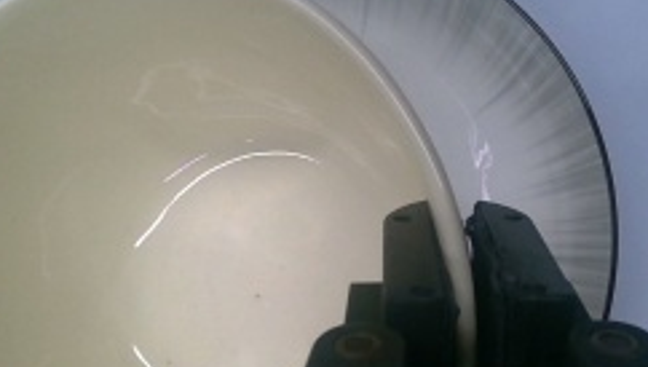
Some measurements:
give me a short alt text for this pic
a dark gripper holds the rim of a cream bowl above a pale dish with grey streaks.

How far into the scene is the cream bowl at [129, 253], counting from the camera? I need it in centimetres. Tell me briefly.
I'd estimate 15.6 centimeters.

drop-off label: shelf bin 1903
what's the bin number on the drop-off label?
the drop-off label says bin 1903.

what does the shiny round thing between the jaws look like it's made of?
glazed ceramic, by the look of it

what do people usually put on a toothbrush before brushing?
toothpaste

How far away does pixel [330, 279] sit from the point where this was shot? I need it in centimetres. Tell me briefly.
Maybe 15.1 centimeters.

Please tell me the depth of the grey-rimmed white saucer at [520, 76] as seen from the camera. I need it in centimetres. Tell me briefly.
Close to 16.2 centimeters.

Has pixel [49, 1] got more than 20 centimeters of space between it and the camera? Yes or no?
No

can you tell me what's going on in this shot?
a dark gripper has its two jaws on either side of a cream bowl's rim. a pale dish with grey streaks and a dark edge shows behind the bowl, on a plain light background. the inside of the bowl is shiny and looks empty.

